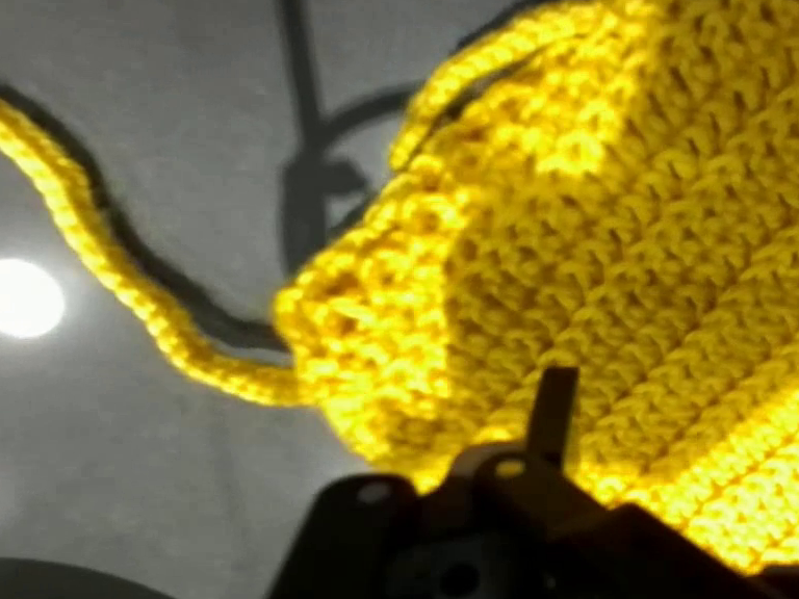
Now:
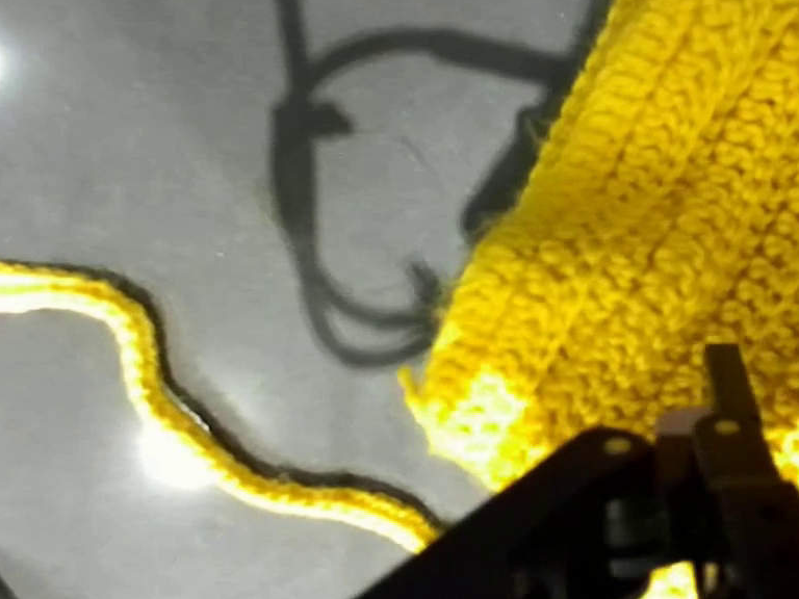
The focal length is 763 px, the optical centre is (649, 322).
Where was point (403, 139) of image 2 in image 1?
out of view
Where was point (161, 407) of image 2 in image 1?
out of view
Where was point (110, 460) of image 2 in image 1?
out of view
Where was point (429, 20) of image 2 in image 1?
out of view
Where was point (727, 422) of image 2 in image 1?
on the gripper
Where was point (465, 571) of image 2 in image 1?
on the gripper
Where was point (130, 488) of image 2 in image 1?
out of view
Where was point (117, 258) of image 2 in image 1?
out of view
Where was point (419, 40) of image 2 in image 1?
out of view
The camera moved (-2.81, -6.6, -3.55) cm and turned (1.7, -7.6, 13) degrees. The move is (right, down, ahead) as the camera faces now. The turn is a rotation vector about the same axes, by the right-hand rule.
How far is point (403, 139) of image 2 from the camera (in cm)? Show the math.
Same point in image 1: out of view, so can't triangulate
Depth ~ 22.2 cm
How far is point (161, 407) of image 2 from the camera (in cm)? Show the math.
Same point in image 1: out of view, so can't triangulate
Depth ~ 23.7 cm
